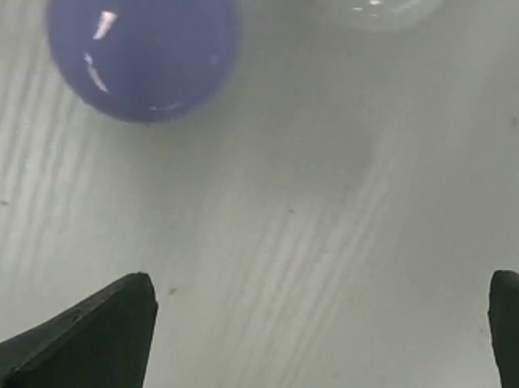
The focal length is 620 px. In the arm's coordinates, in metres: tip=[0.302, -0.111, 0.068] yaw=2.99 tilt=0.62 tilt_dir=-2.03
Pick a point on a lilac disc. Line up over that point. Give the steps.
Lilac disc: pixel (142, 11)
Where the gripper would land: (283, 218)
Error right in the picture ~ -0.038 m
Error up in the picture ~ 0.065 m
Picture right, in the arm's axes = (cos(yaw), sin(yaw)) = (cos(2.99), sin(2.99)) = (-0.989, 0.151)
Picture up, in the arm's axes = (-sin(yaw), cos(yaw)) = (-0.151, -0.989)
Move = error right * picture right + error up * picture up = -0.038 * (-0.989, 0.151) + 0.065 * (-0.151, -0.989) = (0.028, -0.070) m
Target = tip + move = (0.302, -0.111) + (0.028, -0.070) = (0.330, -0.181) m
Length of the move = sqrt(0.028**2 + (-0.070)**2) = 0.075 m
Lined up already (within 0.02 m)? 0.075 >= 0.02, so no
